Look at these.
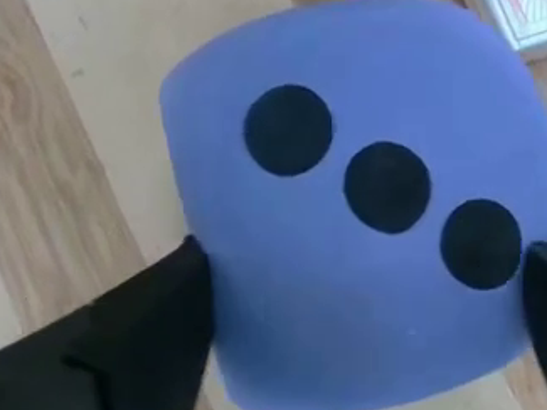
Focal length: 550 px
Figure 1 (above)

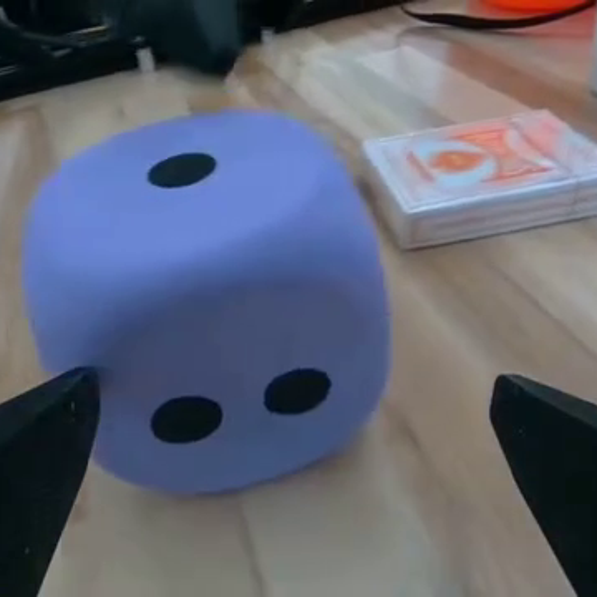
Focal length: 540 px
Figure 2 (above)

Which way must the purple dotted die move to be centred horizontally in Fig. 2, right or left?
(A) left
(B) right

(B) right

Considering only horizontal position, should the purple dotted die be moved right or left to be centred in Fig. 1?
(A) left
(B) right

(A) left

